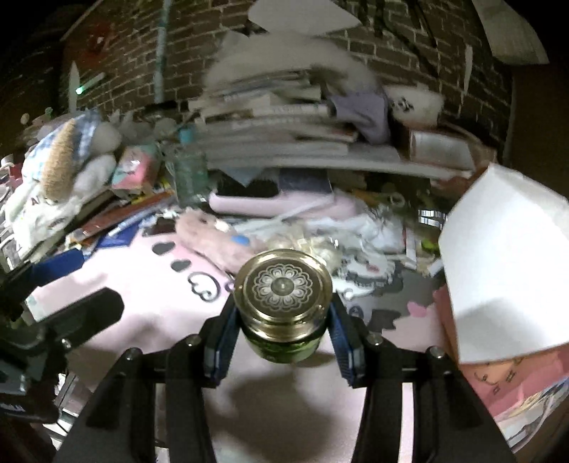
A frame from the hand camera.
(1) What's the distance from my viewpoint to point (283, 148)? Roughly is fine.
Solution: 28 centimetres.
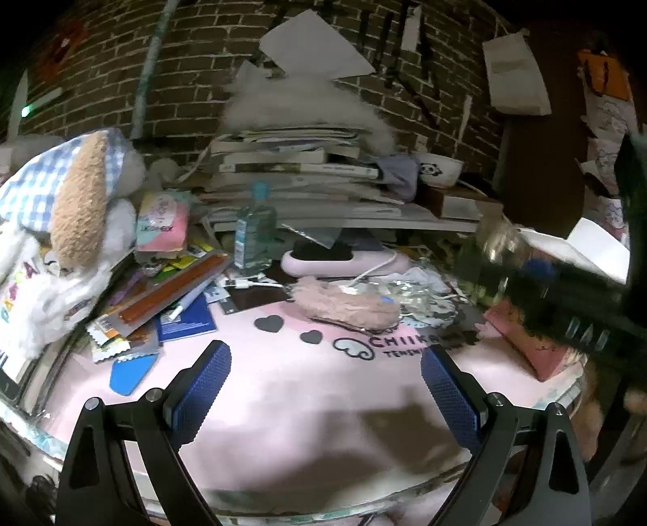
(2) What's the distance from my viewpoint to point (411, 194)? Roughly is fine.
Solution: 43 centimetres.
